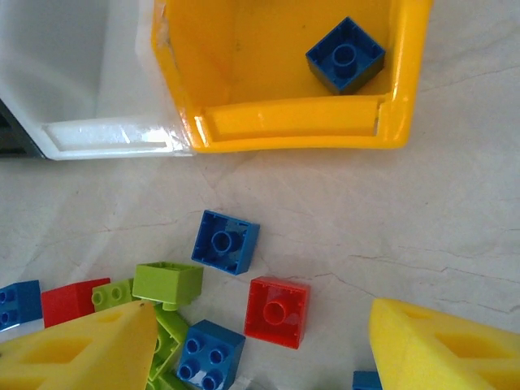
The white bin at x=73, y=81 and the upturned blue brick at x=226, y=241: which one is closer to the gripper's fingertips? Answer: upturned blue brick
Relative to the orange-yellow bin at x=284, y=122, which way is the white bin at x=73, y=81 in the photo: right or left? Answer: left
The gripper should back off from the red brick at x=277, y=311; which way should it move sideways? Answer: left
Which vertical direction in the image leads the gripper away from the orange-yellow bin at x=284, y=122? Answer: down
